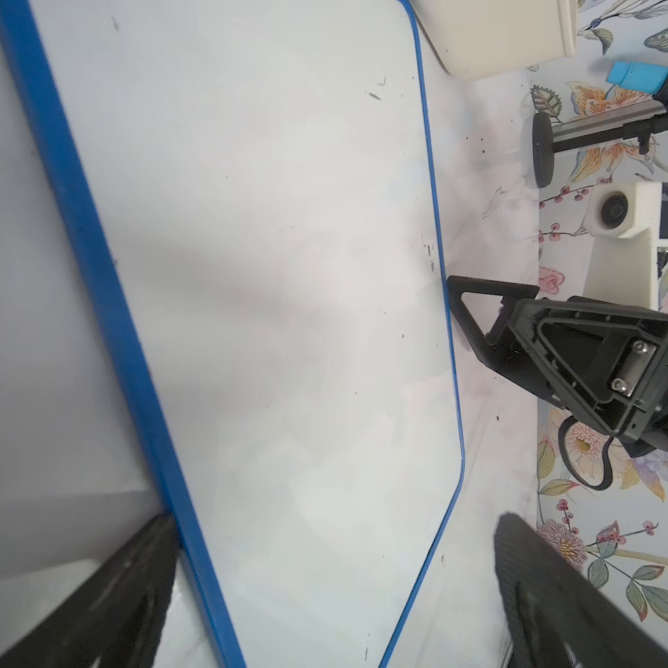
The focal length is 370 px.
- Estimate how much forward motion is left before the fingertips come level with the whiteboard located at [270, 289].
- 5.2 cm
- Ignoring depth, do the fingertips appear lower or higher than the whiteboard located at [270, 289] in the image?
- Lower
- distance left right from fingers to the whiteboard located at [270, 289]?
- 2.2 cm to the left
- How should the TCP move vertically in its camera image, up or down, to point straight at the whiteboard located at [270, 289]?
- Up
